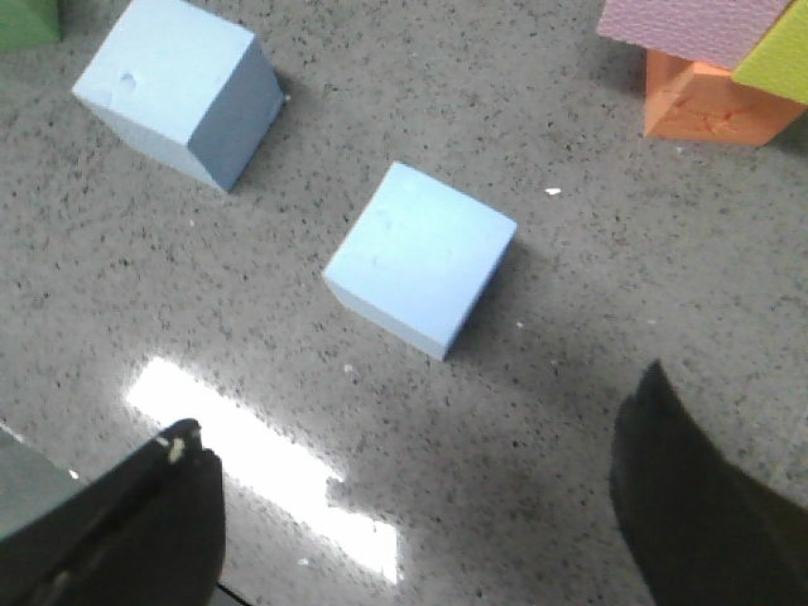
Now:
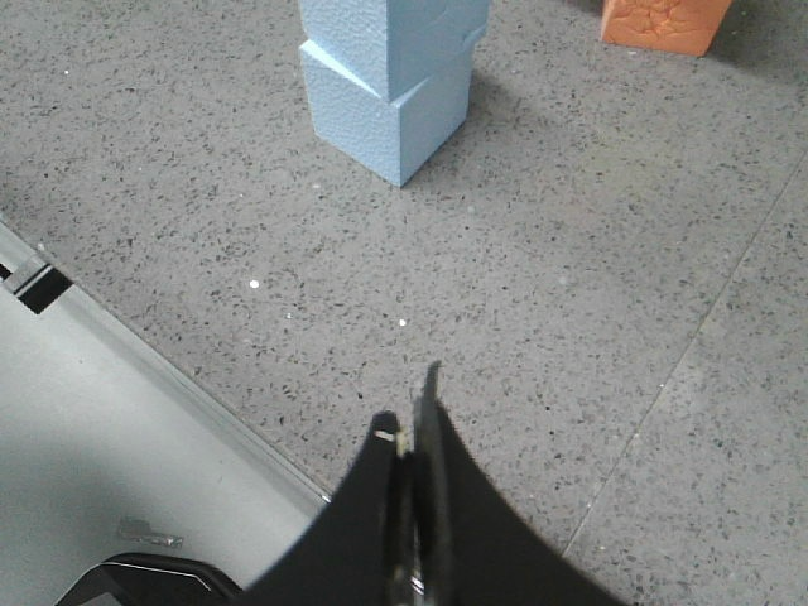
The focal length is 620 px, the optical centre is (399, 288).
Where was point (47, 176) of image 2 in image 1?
[64, 394]
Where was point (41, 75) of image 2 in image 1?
[21, 257]
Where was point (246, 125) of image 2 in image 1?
[264, 301]
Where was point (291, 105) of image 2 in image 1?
[308, 267]
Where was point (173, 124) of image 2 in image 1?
[184, 308]
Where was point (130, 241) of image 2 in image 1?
hidden
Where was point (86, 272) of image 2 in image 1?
hidden
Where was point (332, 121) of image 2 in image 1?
[362, 312]
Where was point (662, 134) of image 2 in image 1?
[719, 262]
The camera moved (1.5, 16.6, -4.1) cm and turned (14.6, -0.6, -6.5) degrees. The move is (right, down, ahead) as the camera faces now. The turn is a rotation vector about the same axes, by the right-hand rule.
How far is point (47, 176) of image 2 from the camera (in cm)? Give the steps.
Match in image 1: (64, 394)
Lens distortion: small
Corrected for the turn = (64, 394) rotated by (-14.6, 0.6, 6.5) degrees = (29, 524)
Disparity in y = 524 - 176 = 348 px
Pixels from centre = 524 - 288 = 236 px
Depth = (focal length · move down - pixels from centre · move ahead) / disparity = (620 · 16.6 - 236 · (-4.1)) / 348 = (10292 - (-967.6)) / 348 = 11259.6 / 348 = 32.4 cm
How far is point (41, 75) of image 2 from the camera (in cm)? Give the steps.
Match in image 1: (21, 257)
Lens distortion: small
Corrected for the turn = (21, 257) rotated by (-14.6, 0.6, 6.5) degrees = (23, 373)
Disparity in y = 373 - 75 = 298 px
Pixels from centre = 373 - 288 = 85 px
Depth = (focal length · move down - pixels from centre · move ahead) / disparity = (620 · 16.6 - 85 · (-4.1)) / 298 = (10292 - (-348.5)) / 298 = 10640.5 / 298 = 35.7 cm
